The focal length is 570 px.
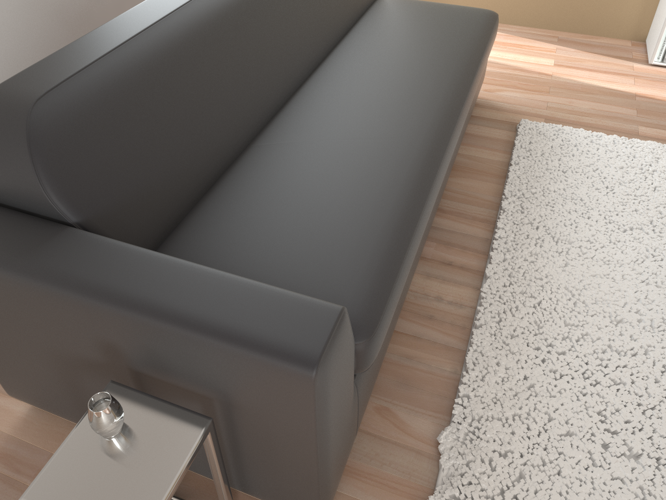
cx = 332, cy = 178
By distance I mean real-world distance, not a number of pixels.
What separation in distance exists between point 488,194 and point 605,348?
778mm

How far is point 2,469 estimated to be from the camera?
4.75ft

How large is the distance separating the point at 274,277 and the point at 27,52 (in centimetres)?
155

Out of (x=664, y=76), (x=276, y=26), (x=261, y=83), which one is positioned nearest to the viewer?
(x=261, y=83)

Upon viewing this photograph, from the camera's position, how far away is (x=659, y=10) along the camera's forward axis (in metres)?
3.23

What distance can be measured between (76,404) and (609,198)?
1.95 metres

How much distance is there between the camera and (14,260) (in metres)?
1.12

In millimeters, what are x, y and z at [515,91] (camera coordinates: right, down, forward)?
(948, -455, 2974)

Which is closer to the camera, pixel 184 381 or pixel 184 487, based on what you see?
pixel 184 381

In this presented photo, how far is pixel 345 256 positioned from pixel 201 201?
0.43 meters

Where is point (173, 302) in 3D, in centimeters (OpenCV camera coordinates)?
(-29, 22, 104)

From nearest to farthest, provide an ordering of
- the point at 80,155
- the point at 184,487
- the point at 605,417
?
1. the point at 80,155
2. the point at 184,487
3. the point at 605,417

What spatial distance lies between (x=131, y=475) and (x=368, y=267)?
0.64 m

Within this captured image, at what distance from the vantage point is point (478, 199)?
89.8 inches

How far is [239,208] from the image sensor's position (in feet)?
4.95

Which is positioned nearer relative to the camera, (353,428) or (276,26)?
(353,428)

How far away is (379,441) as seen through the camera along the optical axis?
1497 millimetres

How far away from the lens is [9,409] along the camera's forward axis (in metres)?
1.58

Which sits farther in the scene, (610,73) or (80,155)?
(610,73)

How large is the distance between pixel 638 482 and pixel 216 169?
1.32m

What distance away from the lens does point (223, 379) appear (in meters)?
1.03

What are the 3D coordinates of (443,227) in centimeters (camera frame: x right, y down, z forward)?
(42, 18, 215)

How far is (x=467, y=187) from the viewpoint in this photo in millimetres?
2344
